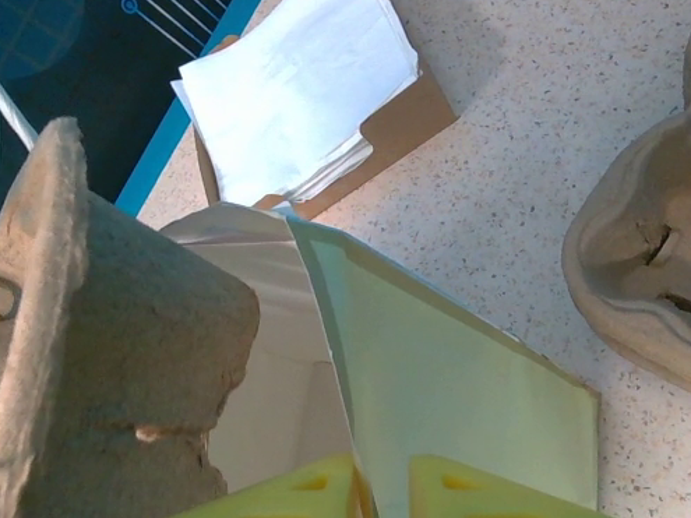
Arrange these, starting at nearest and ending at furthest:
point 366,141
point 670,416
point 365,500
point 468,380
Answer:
point 365,500 → point 468,380 → point 670,416 → point 366,141

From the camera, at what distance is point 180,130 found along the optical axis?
674 millimetres

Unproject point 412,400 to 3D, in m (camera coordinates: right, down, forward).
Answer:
(0.016, 0.033, 0.125)

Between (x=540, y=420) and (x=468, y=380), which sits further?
(x=540, y=420)

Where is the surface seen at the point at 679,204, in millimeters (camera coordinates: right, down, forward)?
(159, -26, 251)

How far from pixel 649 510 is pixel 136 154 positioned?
0.652 metres

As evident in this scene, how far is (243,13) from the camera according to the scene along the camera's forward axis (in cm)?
70.3

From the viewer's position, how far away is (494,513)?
2.67 inches

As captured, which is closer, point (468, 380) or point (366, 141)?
point (468, 380)

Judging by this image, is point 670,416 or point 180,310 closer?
point 180,310

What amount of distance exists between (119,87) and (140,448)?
655 mm

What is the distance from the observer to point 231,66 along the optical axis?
21.19 inches

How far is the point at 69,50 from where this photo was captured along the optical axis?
609 mm

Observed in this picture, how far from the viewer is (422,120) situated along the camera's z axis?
16.30 inches

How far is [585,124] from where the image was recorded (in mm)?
361

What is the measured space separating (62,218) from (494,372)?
0.129m

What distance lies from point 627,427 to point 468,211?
17.6cm

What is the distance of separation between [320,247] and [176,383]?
0.036 metres

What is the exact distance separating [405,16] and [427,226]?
0.217 metres

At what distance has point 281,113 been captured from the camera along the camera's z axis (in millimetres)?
479

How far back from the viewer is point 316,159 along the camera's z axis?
43.5 centimetres

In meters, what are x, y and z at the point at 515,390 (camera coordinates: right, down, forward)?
(0.056, 0.043, 0.176)

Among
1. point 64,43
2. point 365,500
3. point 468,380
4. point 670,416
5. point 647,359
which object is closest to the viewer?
point 365,500
